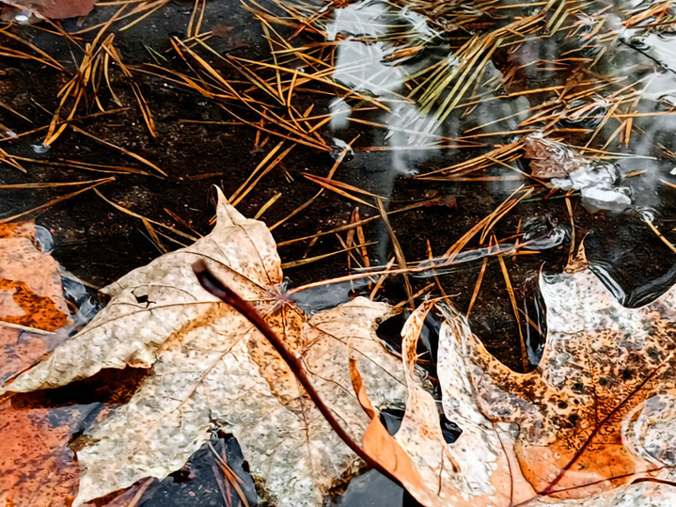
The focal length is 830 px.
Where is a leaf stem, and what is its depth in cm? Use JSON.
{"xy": [283, 351], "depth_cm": 24.3}
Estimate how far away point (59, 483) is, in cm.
36.2
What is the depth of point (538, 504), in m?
0.35
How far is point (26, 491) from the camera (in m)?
0.36
